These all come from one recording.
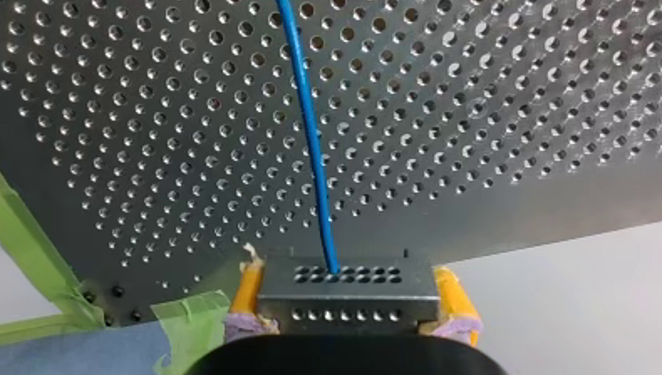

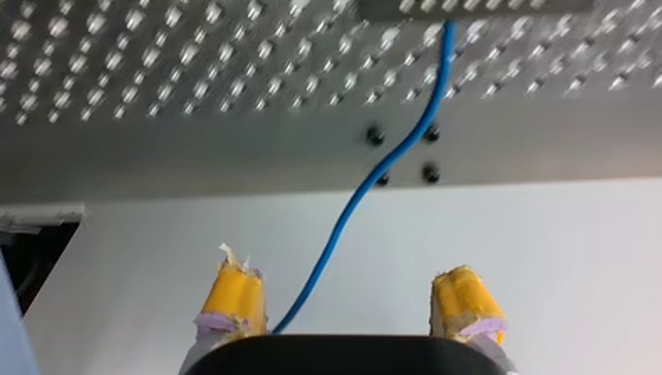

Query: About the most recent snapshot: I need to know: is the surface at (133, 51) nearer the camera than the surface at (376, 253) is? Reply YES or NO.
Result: YES
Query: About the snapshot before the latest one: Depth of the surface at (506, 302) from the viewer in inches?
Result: 17.0
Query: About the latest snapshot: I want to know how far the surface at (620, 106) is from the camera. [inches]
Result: 10.0
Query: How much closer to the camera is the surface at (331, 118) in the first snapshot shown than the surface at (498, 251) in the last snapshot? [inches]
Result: 18.9
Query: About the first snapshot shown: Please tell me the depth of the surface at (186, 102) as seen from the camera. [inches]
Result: 13.7
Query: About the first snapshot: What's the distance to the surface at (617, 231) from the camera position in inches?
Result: 15.2
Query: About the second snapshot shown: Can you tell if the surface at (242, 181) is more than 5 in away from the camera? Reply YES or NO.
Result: YES
